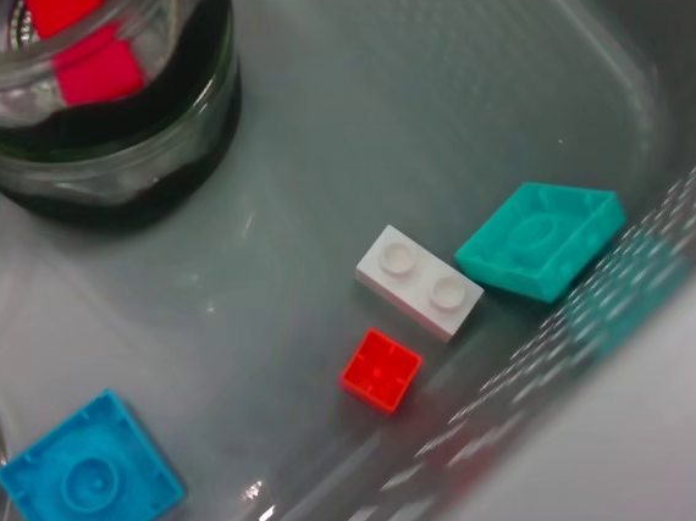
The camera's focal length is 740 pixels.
**Could you estimate how far the surface at (545, 233) is from the camera?
(a) 331 mm
(b) 199 mm
(c) 548 mm**
b

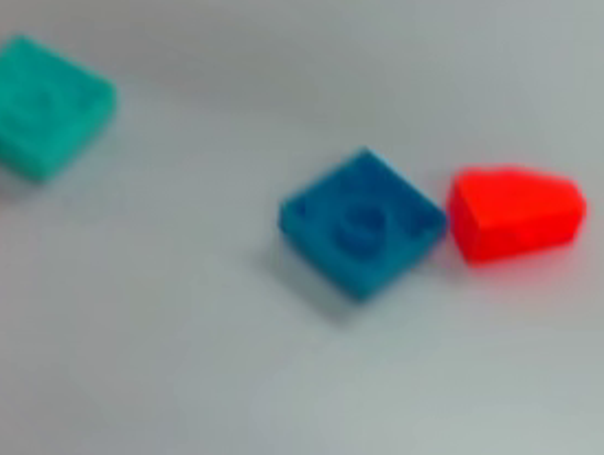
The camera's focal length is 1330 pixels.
**Could you estimate how far the teal block at (29, 104) is from the camera?
(a) 134 mm
(b) 83 mm
(c) 218 mm
(d) 354 mm**
d

